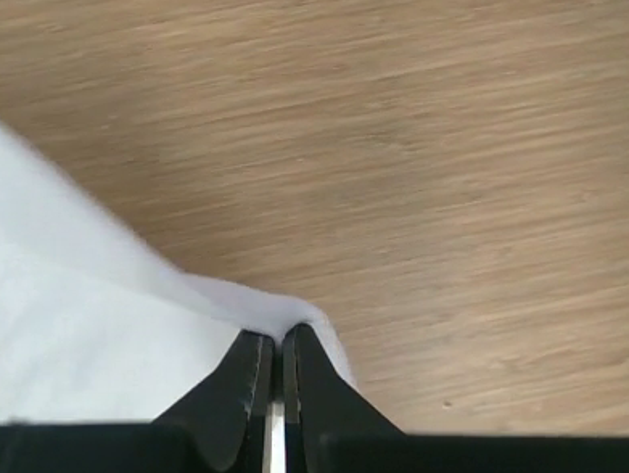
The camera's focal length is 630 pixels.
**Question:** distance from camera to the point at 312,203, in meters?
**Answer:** 0.333

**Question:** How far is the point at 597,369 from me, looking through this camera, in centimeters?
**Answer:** 33.7

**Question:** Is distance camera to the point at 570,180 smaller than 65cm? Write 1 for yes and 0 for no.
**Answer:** 1

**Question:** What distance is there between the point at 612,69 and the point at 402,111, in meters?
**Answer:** 0.116

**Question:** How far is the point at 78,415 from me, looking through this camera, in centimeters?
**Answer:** 31.3

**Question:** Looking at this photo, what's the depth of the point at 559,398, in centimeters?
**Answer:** 33.5

